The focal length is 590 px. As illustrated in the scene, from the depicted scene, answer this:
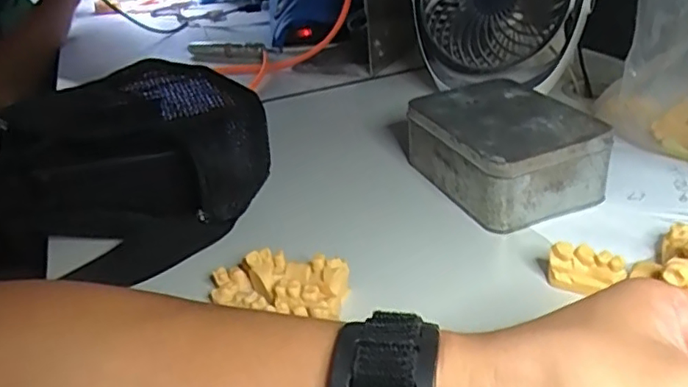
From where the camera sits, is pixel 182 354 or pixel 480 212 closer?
pixel 182 354

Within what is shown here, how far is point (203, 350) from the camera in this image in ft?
0.726

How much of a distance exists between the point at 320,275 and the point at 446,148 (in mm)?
131

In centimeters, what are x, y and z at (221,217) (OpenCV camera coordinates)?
(-8.0, 1.6, 38.4)

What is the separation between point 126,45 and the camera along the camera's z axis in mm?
904

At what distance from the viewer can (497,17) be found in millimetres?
522

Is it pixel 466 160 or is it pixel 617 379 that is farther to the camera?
pixel 466 160

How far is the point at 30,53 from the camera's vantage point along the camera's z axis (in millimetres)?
891

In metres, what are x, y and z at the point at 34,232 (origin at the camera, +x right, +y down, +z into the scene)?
(-0.214, 0.027, 0.406)

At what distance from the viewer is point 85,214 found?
1.282 feet

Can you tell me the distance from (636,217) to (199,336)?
0.290 metres

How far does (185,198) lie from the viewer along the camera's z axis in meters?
0.381

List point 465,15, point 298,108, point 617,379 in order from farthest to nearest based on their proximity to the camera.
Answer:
point 298,108
point 465,15
point 617,379

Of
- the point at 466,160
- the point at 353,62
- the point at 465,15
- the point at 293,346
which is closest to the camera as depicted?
the point at 293,346

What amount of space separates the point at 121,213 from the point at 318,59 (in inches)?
14.63

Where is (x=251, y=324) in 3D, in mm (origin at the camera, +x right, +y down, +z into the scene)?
(-37, 52, 231)

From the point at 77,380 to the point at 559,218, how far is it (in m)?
0.298

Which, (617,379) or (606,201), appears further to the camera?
(606,201)

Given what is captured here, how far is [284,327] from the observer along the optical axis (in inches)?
8.91

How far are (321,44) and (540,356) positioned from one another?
562mm

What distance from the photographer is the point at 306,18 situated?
0.744m

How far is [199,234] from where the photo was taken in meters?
0.385

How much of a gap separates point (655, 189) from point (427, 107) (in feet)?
0.529
